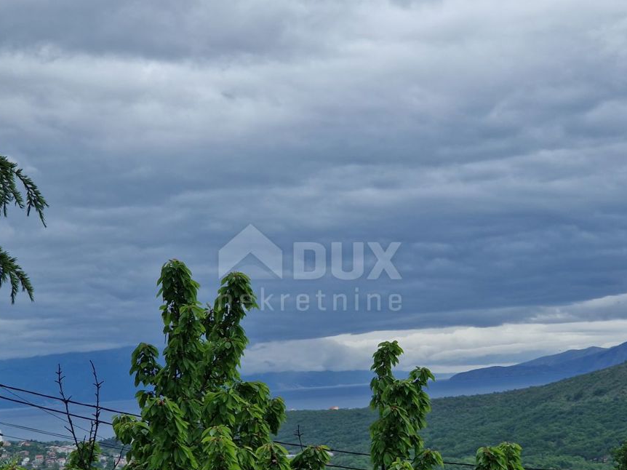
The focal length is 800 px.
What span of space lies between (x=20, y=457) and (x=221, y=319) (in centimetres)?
345

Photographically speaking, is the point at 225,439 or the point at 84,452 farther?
the point at 84,452

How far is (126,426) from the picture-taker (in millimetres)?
10735

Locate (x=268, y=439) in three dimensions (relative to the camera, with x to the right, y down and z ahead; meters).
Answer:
(-0.62, 2.84, 11.07)

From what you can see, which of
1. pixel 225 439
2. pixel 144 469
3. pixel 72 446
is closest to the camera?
pixel 225 439

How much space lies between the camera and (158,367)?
1177cm

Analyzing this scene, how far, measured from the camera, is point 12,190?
4.97 m

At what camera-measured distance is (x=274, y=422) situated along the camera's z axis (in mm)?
11962

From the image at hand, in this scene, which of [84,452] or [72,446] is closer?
[84,452]

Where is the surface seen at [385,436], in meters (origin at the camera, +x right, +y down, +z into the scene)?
(1.02, 2.83, 11.16)

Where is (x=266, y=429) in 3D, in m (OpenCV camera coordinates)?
(-0.65, 2.69, 11.01)

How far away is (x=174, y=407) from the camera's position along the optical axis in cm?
984

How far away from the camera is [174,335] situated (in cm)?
1125

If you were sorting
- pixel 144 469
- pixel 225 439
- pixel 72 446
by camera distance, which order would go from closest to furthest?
pixel 225 439 < pixel 144 469 < pixel 72 446

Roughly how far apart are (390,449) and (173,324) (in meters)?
3.57

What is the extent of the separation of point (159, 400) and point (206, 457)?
97 cm

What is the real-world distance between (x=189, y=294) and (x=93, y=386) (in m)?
1.89

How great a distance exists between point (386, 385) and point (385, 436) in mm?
805

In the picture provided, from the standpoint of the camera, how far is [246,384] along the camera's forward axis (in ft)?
38.2

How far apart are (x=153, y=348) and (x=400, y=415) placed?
376 cm

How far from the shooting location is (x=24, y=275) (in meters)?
4.97

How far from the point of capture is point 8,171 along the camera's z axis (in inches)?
196

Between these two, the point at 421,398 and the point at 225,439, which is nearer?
the point at 225,439
